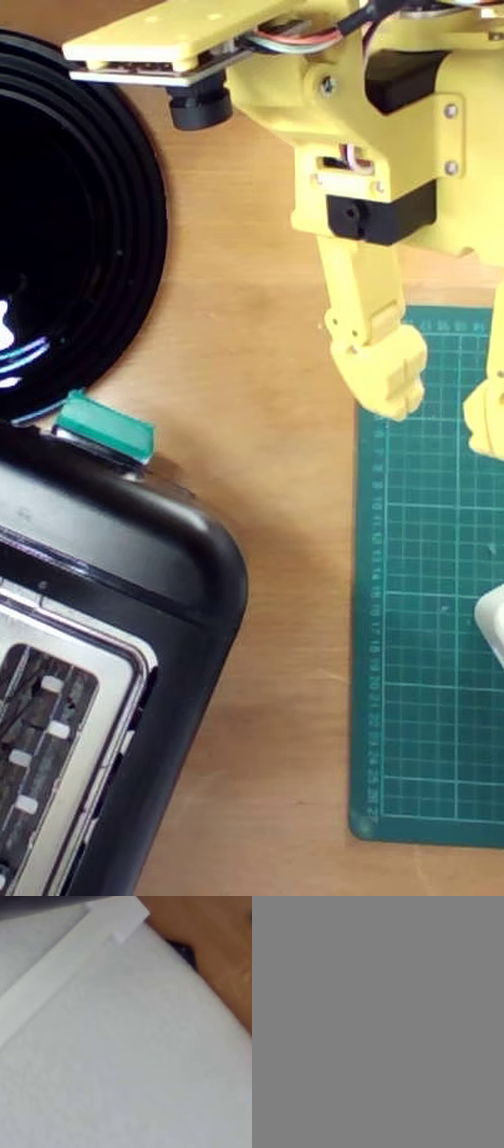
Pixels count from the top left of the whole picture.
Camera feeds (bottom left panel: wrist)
Question: depth from camera for the spot at column 155, row 1075
Answer: 63.3 cm.

Question: Out of the spot at column 215, row 988 and the spot at column 11, row 1044, which is closer in?
Answer: The spot at column 11, row 1044.

Question: how far away is the spot at column 74, row 918 from the camera in this shot
Answer: 59.5 cm.

Question: delta depth the spot at column 198, row 1013 vs the spot at column 75, row 994?
Answer: 10.4 cm.

Question: Depth to the spot at column 107, row 1070, please.
Answer: 59.5 cm.

Question: how far is it the spot at column 155, row 1075 to the spot at column 107, row 1070
Answer: 6.6 cm.

